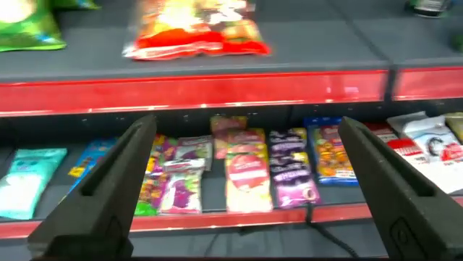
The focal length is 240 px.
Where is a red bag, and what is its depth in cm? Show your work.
Pixel: (195, 32)
Endpoints: (138, 30), (258, 30)
Size in pixels = 258 - 138 = 120 px
Actual size: about 15.6 cm
Depth = focal length * actual size / size in pixels = 240 * 15.6 / 120 = 31.2 cm
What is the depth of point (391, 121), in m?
0.77
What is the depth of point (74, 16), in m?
0.40
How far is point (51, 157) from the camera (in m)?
0.69
